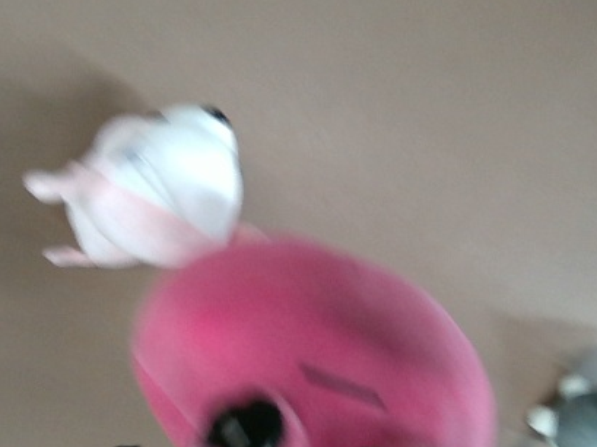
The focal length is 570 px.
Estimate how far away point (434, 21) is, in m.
0.56
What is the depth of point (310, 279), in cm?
21.0
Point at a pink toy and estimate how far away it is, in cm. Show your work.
Pixel: (299, 326)
Edges: (174, 444), (468, 344)
Apparent size = √((468 - 174)² + (444 - 344)²) = 311 px
Actual size ≈ 11.4 cm
Depth = focal length · actual size / apparent size = 570 · 11.4 / 311 = 20.9 cm
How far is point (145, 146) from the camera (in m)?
0.34
